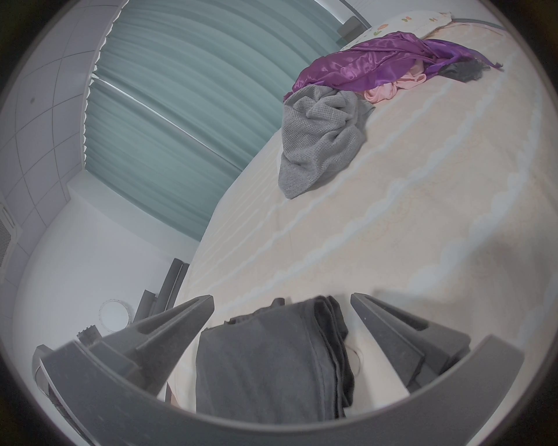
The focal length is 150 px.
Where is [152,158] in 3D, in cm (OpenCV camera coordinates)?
(-152.7, -78.6, 139.2)

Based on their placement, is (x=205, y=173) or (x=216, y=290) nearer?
(x=216, y=290)

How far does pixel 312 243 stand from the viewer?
0.586 feet

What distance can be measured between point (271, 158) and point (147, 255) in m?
2.52

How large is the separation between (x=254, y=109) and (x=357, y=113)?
1.28 m

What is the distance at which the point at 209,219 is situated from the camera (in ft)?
6.89

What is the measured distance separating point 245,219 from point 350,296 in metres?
0.36

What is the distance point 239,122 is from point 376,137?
4.585ft

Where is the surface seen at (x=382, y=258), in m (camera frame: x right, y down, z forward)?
(0.084, 0.028, 0.106)

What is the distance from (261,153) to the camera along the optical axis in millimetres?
951

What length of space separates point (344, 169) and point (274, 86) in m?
1.34

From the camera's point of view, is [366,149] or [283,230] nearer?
[366,149]

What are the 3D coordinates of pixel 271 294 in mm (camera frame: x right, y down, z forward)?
(-10, 95, 188)

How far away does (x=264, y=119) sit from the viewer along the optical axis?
3.905 feet

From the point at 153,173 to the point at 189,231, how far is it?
1.10 m

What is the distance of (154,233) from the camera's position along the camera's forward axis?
1.97m

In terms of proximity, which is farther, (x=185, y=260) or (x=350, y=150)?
(x=185, y=260)

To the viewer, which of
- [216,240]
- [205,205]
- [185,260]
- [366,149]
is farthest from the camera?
[185,260]

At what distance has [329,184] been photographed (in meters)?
0.21

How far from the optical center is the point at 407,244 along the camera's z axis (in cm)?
9.4

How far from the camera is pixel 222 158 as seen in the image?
1461 millimetres

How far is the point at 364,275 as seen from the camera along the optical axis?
111mm

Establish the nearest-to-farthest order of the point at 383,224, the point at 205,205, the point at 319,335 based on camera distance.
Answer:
the point at 319,335, the point at 383,224, the point at 205,205
